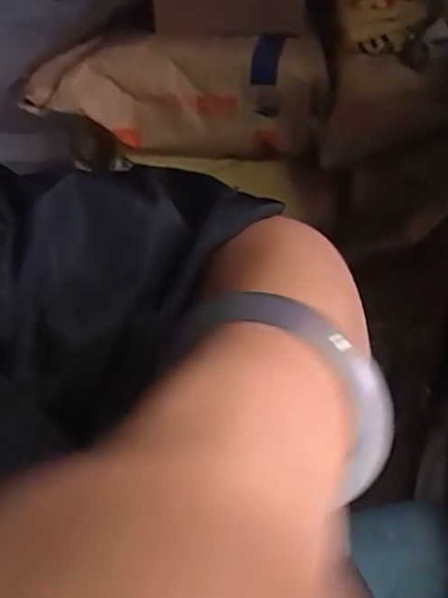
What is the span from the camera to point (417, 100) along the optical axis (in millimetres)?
935

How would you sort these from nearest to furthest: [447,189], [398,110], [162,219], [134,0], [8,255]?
[8,255], [162,219], [398,110], [447,189], [134,0]

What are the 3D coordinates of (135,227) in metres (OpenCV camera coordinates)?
(-0.038, -0.031, 0.243)

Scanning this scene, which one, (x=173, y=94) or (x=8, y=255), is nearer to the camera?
(x=8, y=255)

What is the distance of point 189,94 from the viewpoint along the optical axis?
3.228 ft

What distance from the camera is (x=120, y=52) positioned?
0.988m

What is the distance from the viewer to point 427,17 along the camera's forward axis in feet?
2.966

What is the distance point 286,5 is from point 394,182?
1.239ft

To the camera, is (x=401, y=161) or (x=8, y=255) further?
(x=401, y=161)

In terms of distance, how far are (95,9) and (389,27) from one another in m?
0.745

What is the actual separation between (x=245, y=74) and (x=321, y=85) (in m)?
0.134

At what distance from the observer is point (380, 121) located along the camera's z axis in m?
0.973

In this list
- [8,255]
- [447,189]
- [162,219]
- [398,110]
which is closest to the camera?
[8,255]

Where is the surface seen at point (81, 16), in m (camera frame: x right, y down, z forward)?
(-0.361, -0.715, 1.399)

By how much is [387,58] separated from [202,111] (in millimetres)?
333

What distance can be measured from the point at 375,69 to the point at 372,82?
0.036m

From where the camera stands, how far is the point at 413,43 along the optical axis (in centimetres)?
89.4

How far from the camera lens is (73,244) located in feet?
0.755

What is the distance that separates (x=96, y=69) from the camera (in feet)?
3.220

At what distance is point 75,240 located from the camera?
0.231m

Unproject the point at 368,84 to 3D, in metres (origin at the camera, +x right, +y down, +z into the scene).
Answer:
(0.247, -0.367, 0.967)

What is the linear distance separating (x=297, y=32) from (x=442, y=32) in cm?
25.4

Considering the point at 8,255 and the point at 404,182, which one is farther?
the point at 404,182
